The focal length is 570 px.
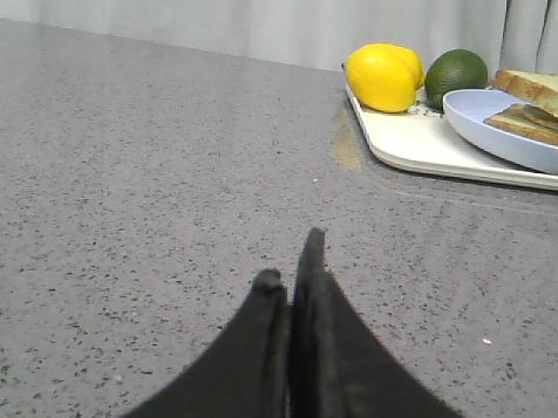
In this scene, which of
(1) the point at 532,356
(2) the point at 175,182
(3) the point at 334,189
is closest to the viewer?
(1) the point at 532,356

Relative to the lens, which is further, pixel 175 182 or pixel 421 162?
pixel 421 162

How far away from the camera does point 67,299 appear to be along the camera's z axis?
256 mm

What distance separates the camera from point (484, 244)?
1.175 ft

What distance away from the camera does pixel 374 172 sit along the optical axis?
0.444 m

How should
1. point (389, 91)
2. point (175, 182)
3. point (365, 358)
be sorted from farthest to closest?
point (389, 91)
point (175, 182)
point (365, 358)

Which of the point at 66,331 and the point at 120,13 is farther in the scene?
the point at 120,13

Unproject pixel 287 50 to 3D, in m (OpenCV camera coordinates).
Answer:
(0.012, -0.212, 0.762)

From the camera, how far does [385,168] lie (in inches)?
17.93

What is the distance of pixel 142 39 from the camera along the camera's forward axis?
755 millimetres

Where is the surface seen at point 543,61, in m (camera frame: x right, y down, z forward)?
(0.359, -0.201, 0.765)

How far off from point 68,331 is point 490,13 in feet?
2.206

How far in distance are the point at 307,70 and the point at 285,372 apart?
2.247 ft

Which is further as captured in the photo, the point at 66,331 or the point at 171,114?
the point at 171,114

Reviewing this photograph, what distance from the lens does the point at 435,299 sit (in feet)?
0.966

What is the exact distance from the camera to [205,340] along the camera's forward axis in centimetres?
24.3

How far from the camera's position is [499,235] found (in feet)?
1.219

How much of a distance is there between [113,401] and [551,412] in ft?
0.556

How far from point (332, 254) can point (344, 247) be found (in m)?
0.012

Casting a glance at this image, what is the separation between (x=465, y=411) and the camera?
8.93 inches

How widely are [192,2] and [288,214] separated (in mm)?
478

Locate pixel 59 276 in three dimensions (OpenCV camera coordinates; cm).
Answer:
(-10.0, 3.1, 27.0)

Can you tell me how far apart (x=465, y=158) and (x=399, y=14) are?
32.4 cm
